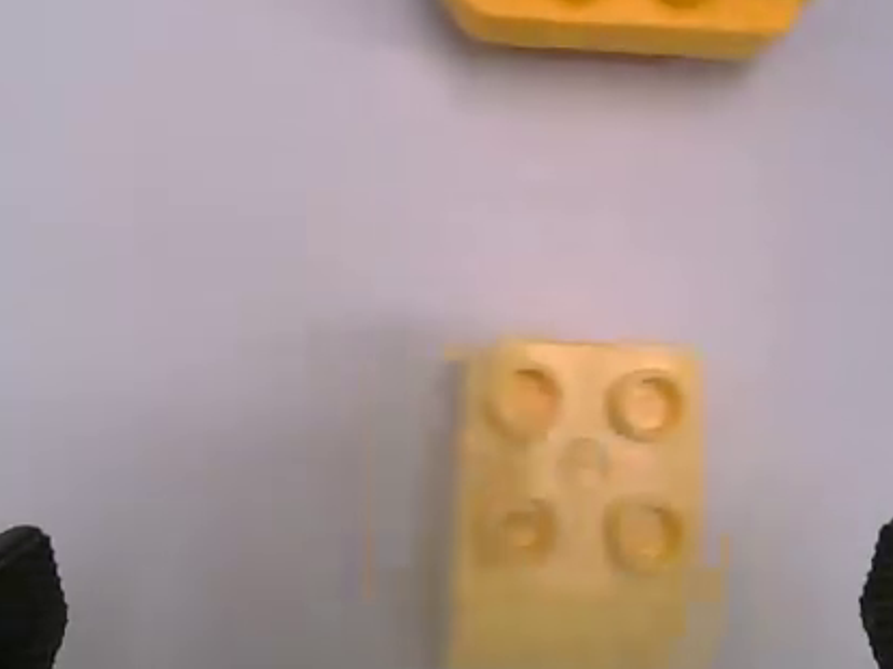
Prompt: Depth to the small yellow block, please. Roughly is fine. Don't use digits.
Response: eleven centimetres

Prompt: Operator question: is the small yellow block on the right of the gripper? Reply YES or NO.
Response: YES

